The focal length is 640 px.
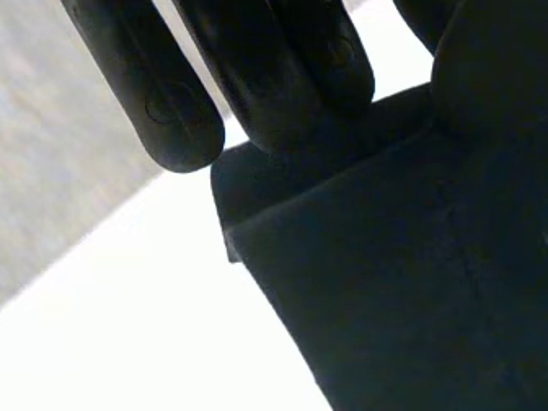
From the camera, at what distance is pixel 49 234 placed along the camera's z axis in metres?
0.70

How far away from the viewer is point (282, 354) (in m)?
0.37

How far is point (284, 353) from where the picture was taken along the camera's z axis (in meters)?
0.37

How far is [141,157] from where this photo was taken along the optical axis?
0.72 m

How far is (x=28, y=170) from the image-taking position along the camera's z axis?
675mm

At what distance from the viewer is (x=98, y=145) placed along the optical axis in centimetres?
69.9

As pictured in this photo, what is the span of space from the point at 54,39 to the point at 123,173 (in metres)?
0.15

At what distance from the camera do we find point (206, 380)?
390 mm

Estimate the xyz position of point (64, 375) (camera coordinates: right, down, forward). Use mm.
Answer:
(-150, 123, 498)

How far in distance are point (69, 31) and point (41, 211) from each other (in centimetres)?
18.5

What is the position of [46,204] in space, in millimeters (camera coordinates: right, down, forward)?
(-230, -2, 690)

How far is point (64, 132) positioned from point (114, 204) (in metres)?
0.09

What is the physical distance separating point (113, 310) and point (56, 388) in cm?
7.2

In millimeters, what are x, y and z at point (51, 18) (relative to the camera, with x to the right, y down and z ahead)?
(-218, -186, 651)

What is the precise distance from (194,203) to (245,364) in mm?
253

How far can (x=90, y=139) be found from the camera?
27.30 inches

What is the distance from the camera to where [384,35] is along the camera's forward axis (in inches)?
26.12
